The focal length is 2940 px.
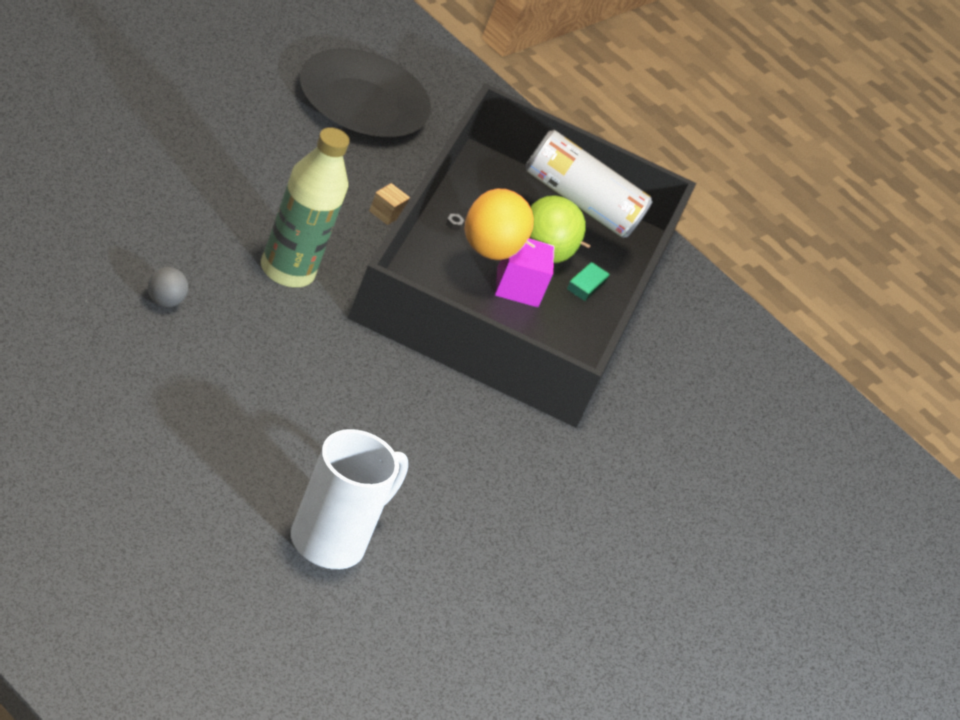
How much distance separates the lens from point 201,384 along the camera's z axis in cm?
287.8

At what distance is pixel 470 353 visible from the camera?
117.78 inches

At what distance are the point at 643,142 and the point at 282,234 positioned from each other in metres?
1.837

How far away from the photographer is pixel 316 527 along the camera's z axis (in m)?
2.724

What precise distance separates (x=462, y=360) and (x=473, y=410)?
0.190 ft

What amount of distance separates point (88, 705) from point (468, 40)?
2.434 meters

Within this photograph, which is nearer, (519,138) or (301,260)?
(301,260)

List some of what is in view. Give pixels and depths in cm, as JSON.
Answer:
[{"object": "cube", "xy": [526, 273], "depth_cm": 309.2}, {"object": "can", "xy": [588, 184], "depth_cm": 314.7}]

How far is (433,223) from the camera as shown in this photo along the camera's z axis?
124.79 inches

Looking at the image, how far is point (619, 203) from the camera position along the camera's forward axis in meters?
3.148

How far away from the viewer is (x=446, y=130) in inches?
130.07

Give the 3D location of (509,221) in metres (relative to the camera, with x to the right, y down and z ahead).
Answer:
(0.031, -0.143, 3.044)

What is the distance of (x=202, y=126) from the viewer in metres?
3.173

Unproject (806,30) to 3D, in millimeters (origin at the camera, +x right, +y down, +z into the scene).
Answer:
(571, -577, 5151)

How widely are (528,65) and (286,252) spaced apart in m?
1.871

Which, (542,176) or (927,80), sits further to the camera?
(927,80)

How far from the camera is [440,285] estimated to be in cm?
309.7
